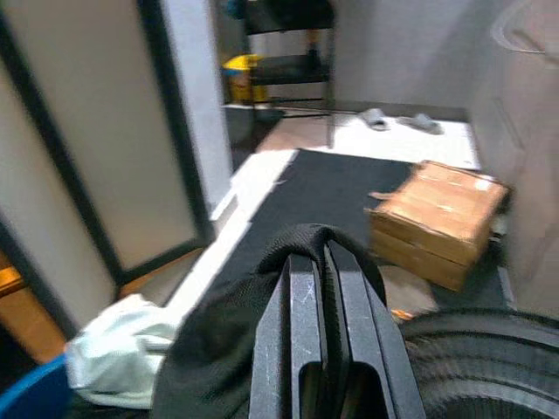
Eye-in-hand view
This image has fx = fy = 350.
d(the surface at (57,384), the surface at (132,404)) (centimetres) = 13
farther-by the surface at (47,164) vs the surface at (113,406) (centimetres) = 48
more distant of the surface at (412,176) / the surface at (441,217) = surface at (412,176)
